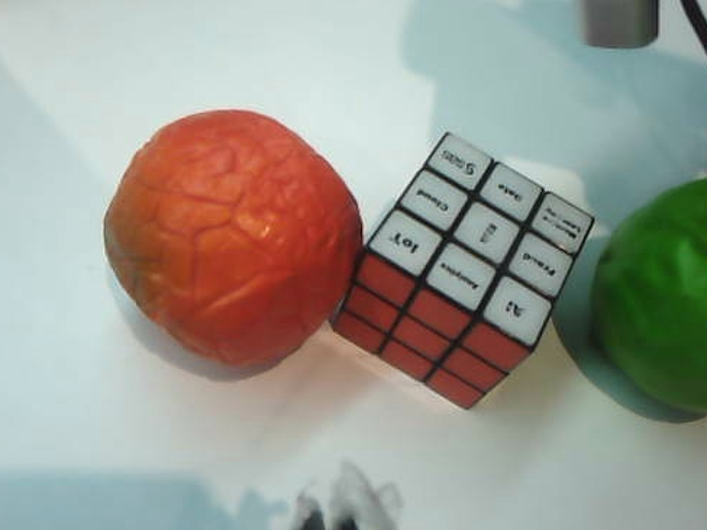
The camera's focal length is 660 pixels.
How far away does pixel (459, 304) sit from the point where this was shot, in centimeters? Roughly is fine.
19 cm.
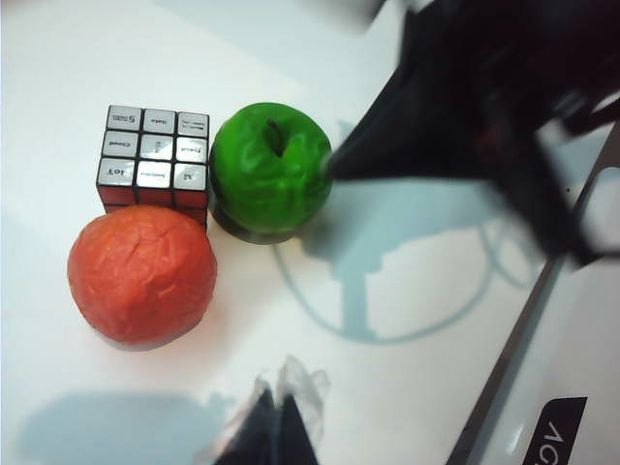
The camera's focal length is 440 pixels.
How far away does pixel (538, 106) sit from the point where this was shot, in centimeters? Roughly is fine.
15 cm.
